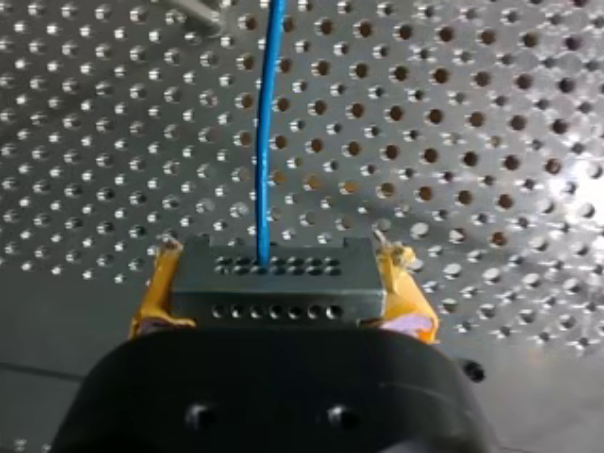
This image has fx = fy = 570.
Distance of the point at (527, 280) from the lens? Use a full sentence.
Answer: The point at (527, 280) sits 32.1 cm from the camera.
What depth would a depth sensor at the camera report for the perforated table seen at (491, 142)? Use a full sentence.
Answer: The distance from the camera to the perforated table seen at (491, 142) is 30.9 cm.
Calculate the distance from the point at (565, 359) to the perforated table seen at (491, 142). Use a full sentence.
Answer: The direct distance between the point at (565, 359) and the perforated table seen at (491, 142) works out to 13.0 cm.
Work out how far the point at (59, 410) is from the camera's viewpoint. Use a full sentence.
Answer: The point at (59, 410) has a depth from the camera of 35.9 cm.
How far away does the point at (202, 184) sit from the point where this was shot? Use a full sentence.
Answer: From the lens, the point at (202, 184) is about 32.7 cm away.
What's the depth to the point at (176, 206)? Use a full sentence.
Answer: From the lens, the point at (176, 206) is about 33.3 cm away.
